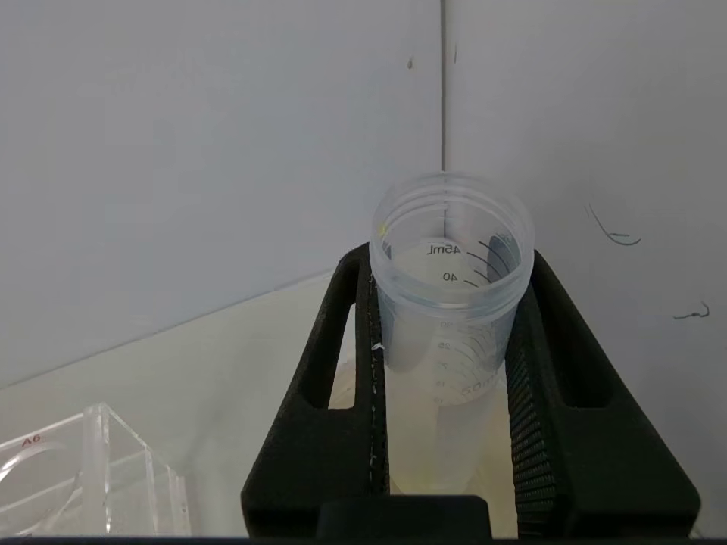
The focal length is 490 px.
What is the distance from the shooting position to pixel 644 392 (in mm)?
198

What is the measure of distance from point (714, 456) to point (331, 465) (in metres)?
0.17

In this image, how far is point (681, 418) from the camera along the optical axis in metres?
0.18

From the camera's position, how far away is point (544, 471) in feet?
0.24

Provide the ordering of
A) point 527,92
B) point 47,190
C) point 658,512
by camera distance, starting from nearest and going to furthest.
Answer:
point 658,512
point 527,92
point 47,190

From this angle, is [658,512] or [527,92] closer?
[658,512]

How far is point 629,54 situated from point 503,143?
3.50 inches

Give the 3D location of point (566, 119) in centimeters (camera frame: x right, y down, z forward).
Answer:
(8.0, -6.0, 18.9)

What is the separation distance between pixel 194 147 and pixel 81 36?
0.06 m

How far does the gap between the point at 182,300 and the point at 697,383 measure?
264 mm

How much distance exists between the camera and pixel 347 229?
313 mm

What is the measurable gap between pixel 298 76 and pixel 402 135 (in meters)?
0.07

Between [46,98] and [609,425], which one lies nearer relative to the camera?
[609,425]

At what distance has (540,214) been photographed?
0.23 metres

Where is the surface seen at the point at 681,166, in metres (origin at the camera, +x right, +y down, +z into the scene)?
(0.098, -0.033, 0.145)

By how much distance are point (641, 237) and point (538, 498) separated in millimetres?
128

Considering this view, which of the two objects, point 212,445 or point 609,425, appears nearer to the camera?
point 609,425

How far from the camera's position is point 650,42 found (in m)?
0.14

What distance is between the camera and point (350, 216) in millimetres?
308

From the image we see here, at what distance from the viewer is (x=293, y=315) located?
1.006 ft

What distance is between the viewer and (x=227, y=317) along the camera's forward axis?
1.026 ft

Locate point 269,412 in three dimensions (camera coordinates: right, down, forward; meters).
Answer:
(-0.048, 0.074, 0.261)

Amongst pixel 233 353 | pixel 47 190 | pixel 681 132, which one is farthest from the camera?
pixel 233 353
